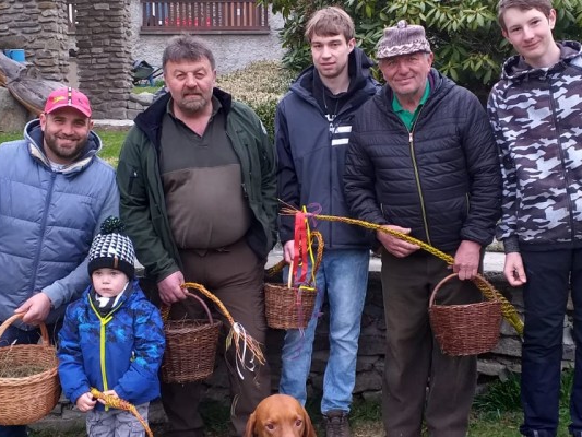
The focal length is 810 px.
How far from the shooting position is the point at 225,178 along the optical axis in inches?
150

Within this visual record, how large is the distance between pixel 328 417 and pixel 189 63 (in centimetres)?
193

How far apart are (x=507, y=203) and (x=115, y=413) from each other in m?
2.03

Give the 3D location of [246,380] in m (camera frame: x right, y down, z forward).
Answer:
(-0.22, 0.80, 4.02)

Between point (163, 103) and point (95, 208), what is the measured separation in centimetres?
60

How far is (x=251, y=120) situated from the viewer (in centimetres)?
398

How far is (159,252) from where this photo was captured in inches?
148

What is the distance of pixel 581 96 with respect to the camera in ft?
11.6

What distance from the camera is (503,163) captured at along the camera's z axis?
12.2 feet

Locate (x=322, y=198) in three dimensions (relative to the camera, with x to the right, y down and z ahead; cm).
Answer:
(16, -10, 402)

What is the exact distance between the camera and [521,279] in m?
3.73

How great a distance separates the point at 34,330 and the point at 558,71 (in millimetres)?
2693

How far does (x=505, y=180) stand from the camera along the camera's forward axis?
3711 millimetres

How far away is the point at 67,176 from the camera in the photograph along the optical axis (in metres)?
3.70

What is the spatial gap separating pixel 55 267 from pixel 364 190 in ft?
4.81

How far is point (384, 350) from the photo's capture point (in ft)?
15.3

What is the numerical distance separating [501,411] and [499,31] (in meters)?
2.83

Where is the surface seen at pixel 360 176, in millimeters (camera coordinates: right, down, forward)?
(331, -199, 3829)
